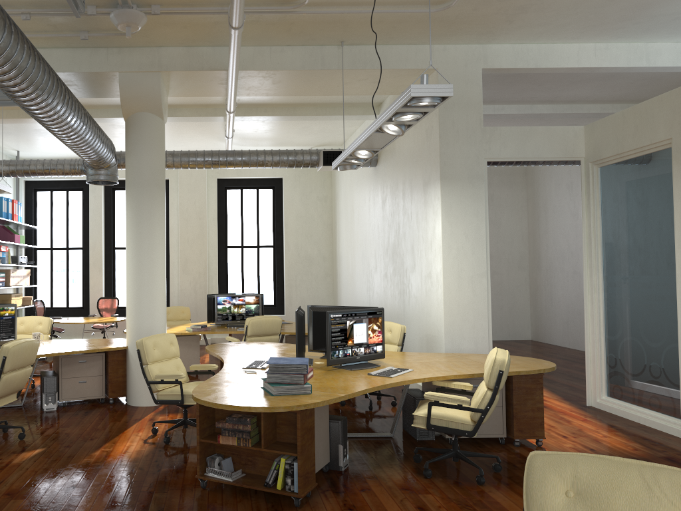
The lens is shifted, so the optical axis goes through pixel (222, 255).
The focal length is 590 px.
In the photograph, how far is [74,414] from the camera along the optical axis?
702 centimetres

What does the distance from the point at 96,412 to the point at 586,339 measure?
5.99 metres

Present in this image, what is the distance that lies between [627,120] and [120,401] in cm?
680

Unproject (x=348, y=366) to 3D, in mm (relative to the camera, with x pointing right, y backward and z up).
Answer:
(1195, -5587, -1049)

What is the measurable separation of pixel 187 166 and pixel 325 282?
5.49 meters

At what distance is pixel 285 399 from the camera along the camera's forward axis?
4239 mm

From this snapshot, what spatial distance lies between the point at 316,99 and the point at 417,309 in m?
3.73

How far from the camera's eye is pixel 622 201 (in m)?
6.67

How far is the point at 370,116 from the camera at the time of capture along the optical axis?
10025 mm

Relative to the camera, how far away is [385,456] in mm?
5266

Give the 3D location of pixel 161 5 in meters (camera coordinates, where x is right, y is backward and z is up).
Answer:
(-0.63, -6.13, 2.59)

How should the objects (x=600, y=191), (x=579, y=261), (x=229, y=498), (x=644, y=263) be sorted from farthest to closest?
1. (x=579, y=261)
2. (x=600, y=191)
3. (x=644, y=263)
4. (x=229, y=498)

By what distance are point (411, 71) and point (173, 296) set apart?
8245 mm

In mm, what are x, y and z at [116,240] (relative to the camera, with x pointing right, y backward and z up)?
(-3685, -20509, 520)

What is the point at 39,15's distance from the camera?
20.4ft

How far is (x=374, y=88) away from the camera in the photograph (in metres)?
7.98

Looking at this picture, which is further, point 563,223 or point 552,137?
point 563,223

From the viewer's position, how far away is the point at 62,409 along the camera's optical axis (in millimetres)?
7266

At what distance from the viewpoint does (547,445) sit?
18.2 ft

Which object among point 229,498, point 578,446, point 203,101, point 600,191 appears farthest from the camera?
point 203,101

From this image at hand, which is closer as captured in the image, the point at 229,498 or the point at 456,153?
the point at 229,498

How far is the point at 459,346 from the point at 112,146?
5.63m

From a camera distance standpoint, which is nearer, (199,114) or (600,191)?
(600,191)
